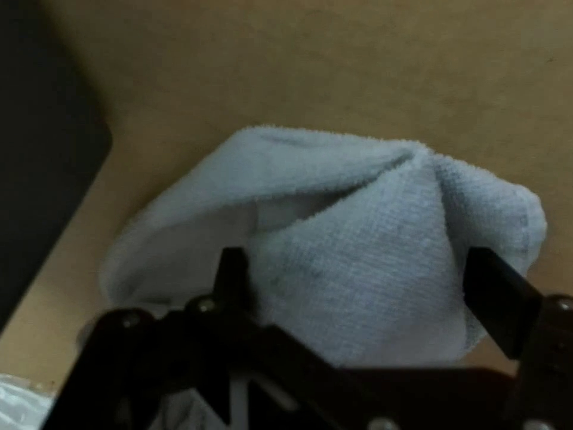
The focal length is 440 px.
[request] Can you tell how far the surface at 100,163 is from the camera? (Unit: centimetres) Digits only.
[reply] 15.3
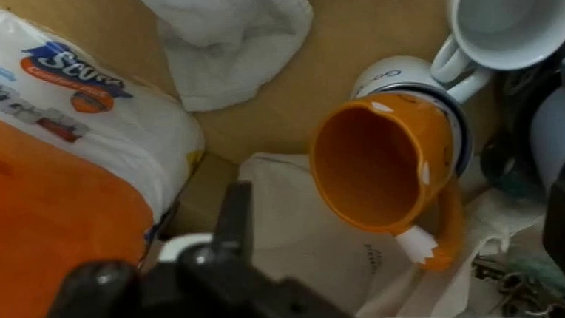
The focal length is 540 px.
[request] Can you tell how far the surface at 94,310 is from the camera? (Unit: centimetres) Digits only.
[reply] 10.0
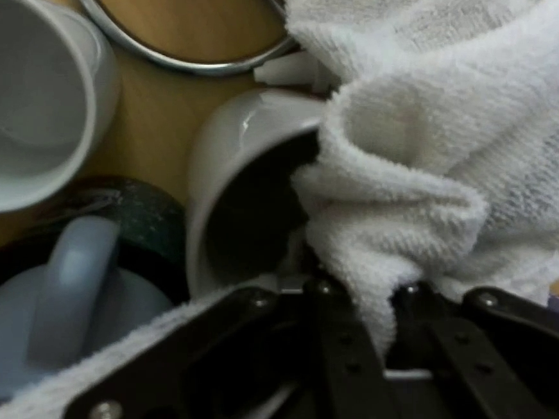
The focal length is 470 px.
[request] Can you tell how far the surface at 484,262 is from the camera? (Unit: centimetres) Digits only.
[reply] 14.1
